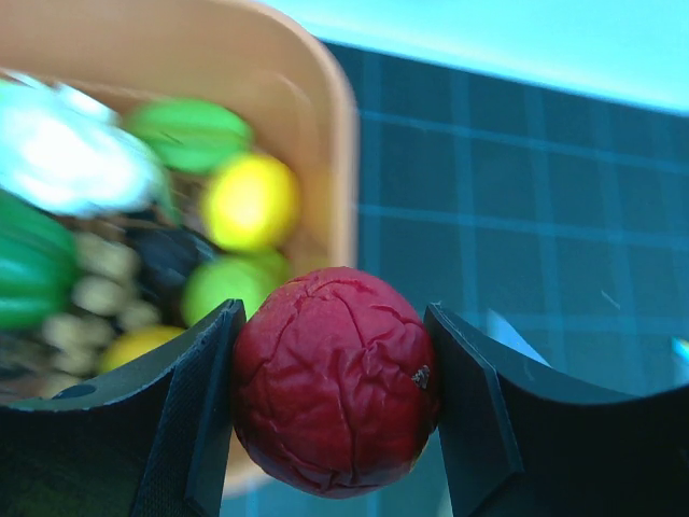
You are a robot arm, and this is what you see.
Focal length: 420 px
Depth of the spot at (357,480) from the viewer?
A: 10.1 centimetres B: 40.3 centimetres C: 20.1 centimetres D: 5.0 centimetres
Answer: A
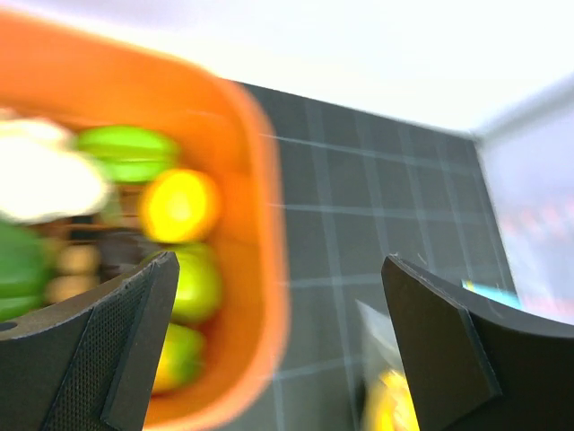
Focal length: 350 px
Depth of the spot at (432,118) from the viewer?
A: 34.0 centimetres B: 72.8 centimetres
Answer: B
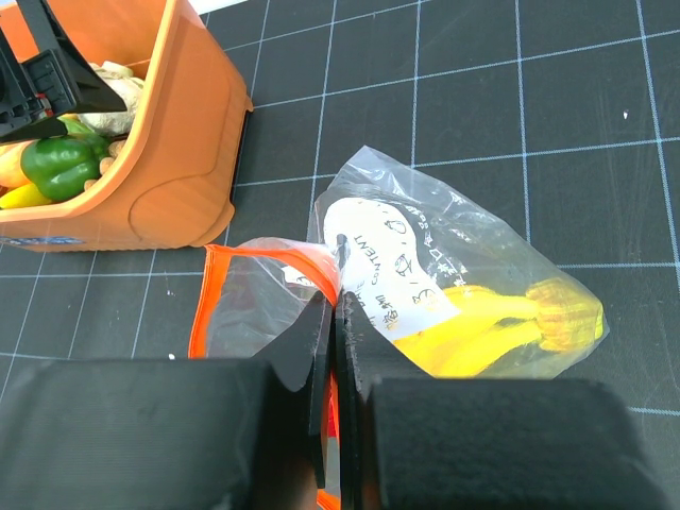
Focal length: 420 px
Depth of the spot at (16,237) from the viewer?
A: 77.5 centimetres B: 45.4 centimetres
Answer: B
